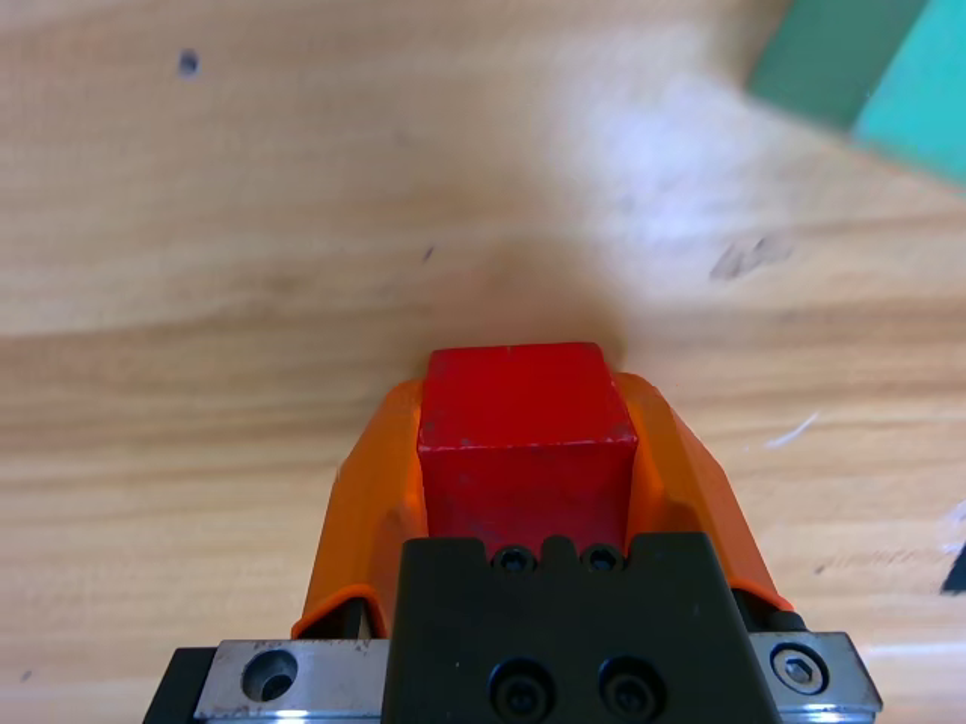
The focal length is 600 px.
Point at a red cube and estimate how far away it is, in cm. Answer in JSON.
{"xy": [522, 436], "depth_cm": 11.1}
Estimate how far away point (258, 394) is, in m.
0.152
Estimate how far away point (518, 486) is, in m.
0.113
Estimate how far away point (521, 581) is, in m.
0.074
